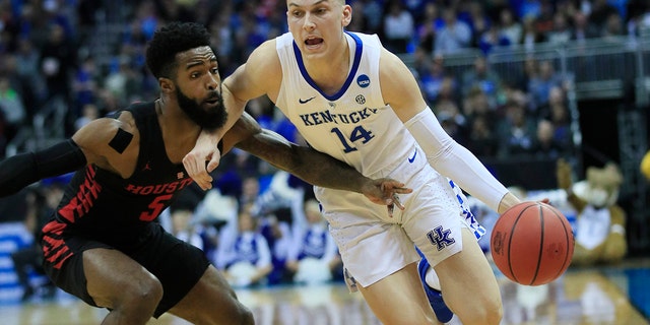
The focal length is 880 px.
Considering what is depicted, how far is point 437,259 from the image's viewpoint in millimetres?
5191

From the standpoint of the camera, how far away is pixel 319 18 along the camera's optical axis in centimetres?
495

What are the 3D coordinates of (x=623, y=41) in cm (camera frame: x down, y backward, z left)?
(-204, -1480, -501)

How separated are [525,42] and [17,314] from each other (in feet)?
31.7

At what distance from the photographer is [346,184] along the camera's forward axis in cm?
525

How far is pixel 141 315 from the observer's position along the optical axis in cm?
501

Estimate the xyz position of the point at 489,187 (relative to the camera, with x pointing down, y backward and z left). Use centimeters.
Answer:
(14, -503, -94)

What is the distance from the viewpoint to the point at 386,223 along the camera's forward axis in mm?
5340

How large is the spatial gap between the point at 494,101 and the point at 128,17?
28.9 feet

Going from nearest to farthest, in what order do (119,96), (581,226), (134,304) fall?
(134,304) → (581,226) → (119,96)

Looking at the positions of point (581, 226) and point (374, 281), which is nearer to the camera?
point (374, 281)

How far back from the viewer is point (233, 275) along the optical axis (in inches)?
492

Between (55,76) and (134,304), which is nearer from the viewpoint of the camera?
(134,304)

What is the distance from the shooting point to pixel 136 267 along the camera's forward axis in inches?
204

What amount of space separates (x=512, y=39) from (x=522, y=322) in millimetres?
8674

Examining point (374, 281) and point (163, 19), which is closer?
point (374, 281)

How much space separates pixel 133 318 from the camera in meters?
4.97

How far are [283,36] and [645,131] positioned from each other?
1000 centimetres

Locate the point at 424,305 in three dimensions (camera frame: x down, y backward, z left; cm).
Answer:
(83, -511, -57)

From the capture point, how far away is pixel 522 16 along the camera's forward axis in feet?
54.8

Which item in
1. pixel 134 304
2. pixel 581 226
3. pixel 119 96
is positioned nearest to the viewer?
pixel 134 304

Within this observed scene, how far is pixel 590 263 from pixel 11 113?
411 inches

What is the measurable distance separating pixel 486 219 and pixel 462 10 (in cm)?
562
